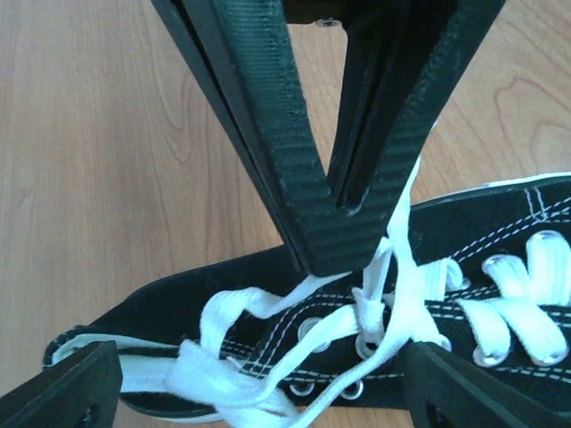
Check which is nearer my gripper tips — the shoe or the metal eyelet seen at column 301, row 390.
Options: the shoe | the metal eyelet
=> the metal eyelet
